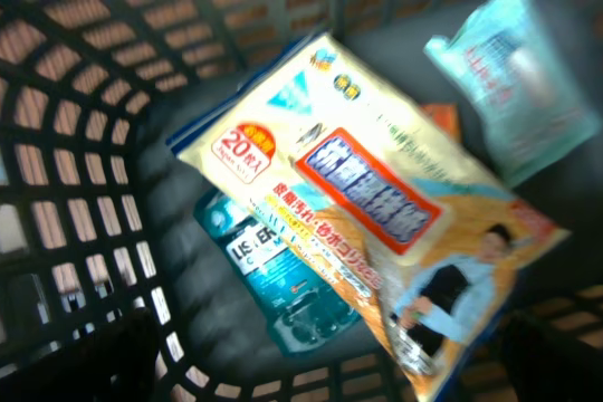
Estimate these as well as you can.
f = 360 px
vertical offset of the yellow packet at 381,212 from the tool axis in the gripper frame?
0.9 inches down

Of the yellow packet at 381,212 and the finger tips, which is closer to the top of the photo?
The yellow packet at 381,212

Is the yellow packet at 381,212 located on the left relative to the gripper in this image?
No

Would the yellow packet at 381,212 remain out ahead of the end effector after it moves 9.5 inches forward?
No

